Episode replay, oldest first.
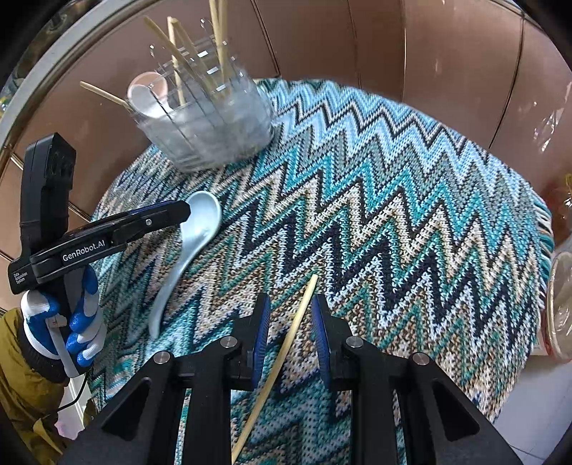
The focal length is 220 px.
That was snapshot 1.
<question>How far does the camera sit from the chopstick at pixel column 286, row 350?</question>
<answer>about 5.5 inches</answer>
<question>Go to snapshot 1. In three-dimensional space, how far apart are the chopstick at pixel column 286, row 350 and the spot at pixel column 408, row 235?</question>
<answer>about 4.9 inches</answer>
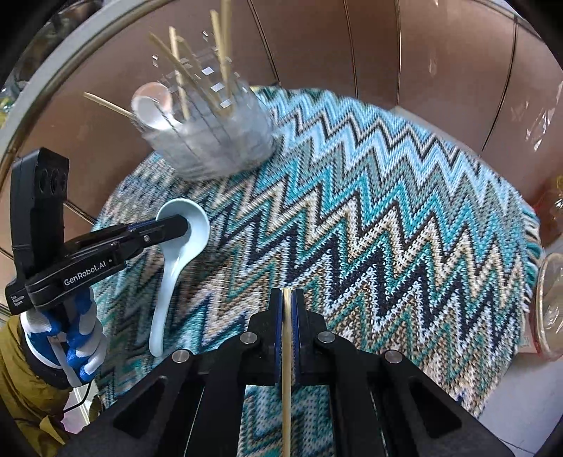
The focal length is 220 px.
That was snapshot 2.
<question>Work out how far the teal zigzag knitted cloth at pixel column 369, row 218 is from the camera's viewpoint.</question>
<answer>about 7.3 inches</answer>
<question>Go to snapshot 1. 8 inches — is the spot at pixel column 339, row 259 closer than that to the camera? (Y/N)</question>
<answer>Y</answer>
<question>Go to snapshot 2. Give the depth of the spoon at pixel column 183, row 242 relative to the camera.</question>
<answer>about 6.9 inches</answer>
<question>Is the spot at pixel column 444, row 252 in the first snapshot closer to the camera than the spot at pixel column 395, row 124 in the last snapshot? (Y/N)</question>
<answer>Y</answer>
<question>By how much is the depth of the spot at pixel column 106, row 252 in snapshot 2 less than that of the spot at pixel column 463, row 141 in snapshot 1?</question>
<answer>3.0 inches</answer>
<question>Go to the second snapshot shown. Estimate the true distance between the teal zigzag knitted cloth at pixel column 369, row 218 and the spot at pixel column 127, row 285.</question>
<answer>about 11.5 inches</answer>
